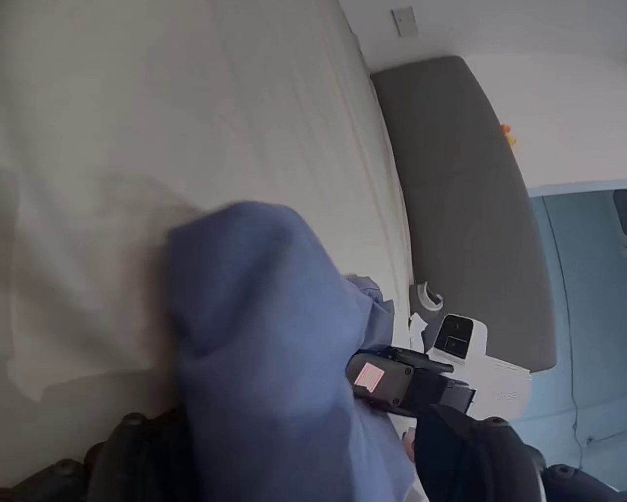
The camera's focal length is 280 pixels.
What's the distance from my viewpoint to the grey headboard near (475, 212)? A rough figure will do. That's 88 cm.
How far does pixel (389, 279) sit from the grey headboard near (475, 212)? A rough figure will do. That's roughly 66 cm.
pixel (366, 355) further than 28 cm from cam
Yes or no? No
